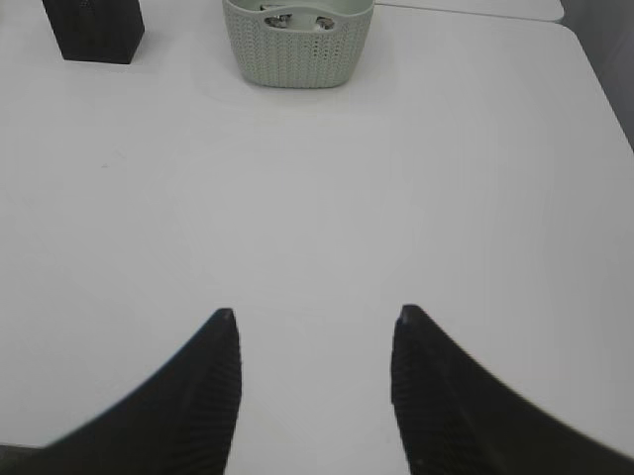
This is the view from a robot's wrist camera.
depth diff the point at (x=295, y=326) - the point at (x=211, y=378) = 27.0 cm
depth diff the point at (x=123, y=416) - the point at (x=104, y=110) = -41.0 cm
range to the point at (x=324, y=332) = 35.8 cm
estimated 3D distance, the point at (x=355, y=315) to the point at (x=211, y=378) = 28.6 cm
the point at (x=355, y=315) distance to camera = 36.8 cm
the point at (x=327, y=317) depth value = 36.5 cm
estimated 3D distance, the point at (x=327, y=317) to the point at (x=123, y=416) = 29.8 cm
